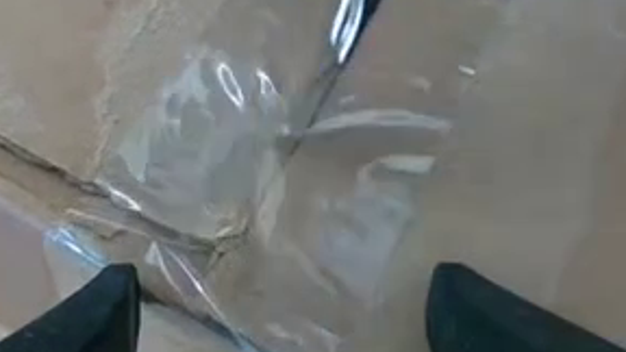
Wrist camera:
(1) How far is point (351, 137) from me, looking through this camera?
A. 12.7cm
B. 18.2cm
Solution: A. 12.7cm
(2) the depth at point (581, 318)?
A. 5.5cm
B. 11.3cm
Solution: B. 11.3cm
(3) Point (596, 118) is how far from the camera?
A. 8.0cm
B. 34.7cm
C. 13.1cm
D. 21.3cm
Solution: C. 13.1cm
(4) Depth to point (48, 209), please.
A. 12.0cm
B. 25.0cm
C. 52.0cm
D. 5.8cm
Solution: A. 12.0cm
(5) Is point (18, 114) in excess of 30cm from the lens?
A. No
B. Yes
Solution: A. No
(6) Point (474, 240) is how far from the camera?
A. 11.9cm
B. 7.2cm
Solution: A. 11.9cm
